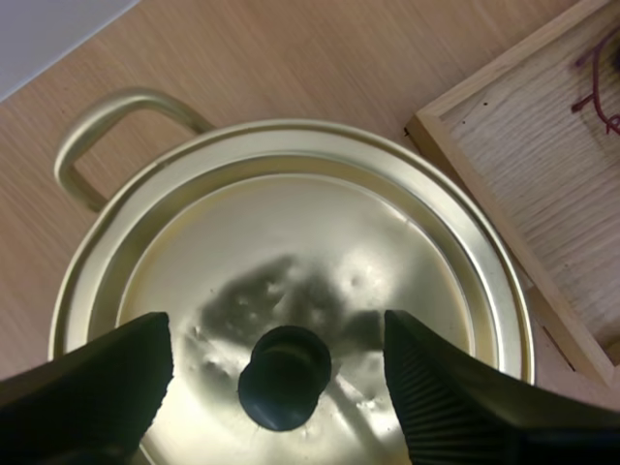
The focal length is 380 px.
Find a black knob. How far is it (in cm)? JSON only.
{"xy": [283, 376], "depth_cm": 10.6}
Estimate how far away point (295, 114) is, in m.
0.211
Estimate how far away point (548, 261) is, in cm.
19.3
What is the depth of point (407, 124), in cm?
20.1
